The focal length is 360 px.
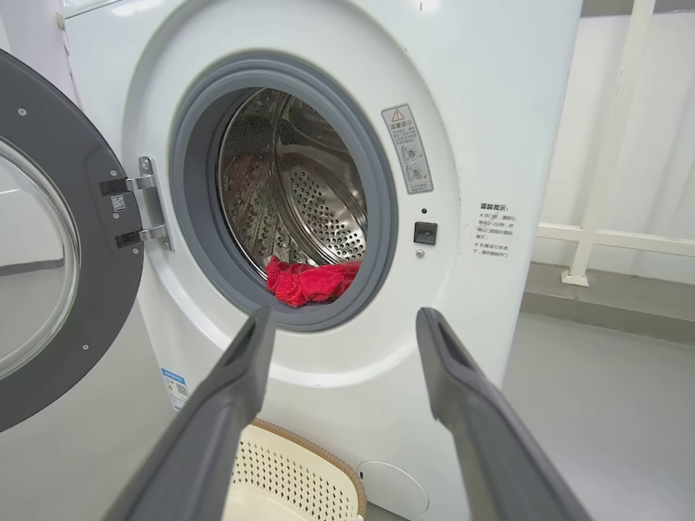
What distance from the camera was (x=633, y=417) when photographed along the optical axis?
0.70 meters

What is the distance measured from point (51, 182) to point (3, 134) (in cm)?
6.4

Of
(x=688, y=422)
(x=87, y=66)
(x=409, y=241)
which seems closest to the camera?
(x=409, y=241)

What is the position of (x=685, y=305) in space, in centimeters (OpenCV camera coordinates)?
(89.8, 12.1, 94.8)

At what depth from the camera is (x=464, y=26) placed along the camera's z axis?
26.5 cm

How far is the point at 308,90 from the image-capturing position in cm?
34.9

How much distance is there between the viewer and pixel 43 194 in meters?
0.38

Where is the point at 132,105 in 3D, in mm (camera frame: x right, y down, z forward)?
(-282, -204, 446)

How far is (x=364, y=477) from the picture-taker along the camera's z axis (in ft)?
1.68

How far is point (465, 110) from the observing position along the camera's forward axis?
0.939 ft

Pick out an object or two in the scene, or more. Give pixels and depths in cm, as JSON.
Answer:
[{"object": "white railing", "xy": [630, 239], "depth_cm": 97.5}]

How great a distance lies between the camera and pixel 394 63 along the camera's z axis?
306 millimetres

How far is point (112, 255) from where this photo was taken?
467 mm

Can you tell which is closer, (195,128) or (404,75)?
(404,75)

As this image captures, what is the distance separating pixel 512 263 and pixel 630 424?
635 millimetres

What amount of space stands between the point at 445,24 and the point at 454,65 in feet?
0.10

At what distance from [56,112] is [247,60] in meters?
0.24

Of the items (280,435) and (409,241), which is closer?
(409,241)
